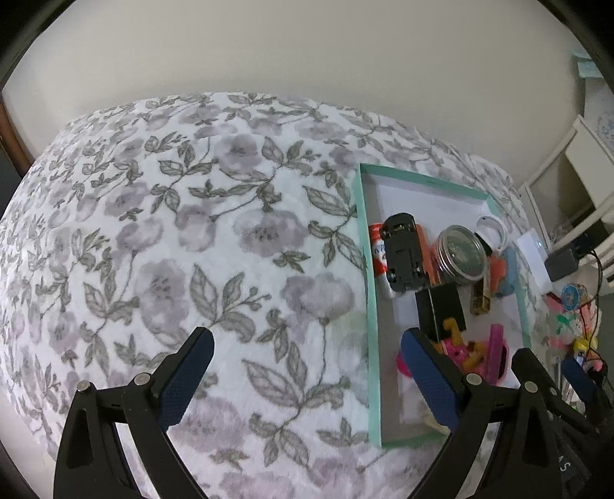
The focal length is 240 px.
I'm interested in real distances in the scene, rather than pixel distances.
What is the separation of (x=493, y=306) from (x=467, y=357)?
0.444 feet

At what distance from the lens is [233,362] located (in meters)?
0.18

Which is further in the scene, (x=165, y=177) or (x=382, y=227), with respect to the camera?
(x=165, y=177)

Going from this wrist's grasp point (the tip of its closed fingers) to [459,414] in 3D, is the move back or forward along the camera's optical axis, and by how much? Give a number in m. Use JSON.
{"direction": "back", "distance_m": 0.078}

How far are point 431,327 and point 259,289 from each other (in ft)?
0.53

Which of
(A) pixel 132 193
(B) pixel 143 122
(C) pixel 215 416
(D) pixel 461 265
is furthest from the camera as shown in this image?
(B) pixel 143 122

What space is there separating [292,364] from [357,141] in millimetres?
314

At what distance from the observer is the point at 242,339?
0.19m

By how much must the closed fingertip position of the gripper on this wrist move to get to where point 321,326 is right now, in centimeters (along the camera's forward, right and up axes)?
(7.4, 1.4, -2.1)

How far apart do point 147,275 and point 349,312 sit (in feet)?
0.68

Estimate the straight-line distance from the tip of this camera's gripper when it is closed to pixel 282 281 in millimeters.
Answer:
93

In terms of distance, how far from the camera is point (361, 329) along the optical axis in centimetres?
20.8

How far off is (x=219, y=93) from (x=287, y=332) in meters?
0.45

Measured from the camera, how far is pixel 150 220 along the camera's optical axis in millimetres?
230

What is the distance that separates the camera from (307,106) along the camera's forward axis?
34.6cm

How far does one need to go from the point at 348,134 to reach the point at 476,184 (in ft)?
0.81

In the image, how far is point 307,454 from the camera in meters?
0.16

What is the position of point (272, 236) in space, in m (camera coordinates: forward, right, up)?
(0.237, -0.034, 0.028)

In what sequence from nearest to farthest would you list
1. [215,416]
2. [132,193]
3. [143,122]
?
[215,416] < [132,193] < [143,122]

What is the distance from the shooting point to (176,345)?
182mm

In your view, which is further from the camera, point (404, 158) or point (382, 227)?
point (404, 158)

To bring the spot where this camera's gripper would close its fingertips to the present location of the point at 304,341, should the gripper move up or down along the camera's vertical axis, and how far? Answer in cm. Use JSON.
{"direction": "down", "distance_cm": 3.3}

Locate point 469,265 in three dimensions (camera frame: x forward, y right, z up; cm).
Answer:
(21.3, 17.8, -0.2)

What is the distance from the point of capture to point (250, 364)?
0.607 ft

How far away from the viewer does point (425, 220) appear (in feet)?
0.87

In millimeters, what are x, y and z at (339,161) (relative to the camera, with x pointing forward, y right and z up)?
(289, 45, 136)

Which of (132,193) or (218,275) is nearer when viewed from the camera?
(218,275)
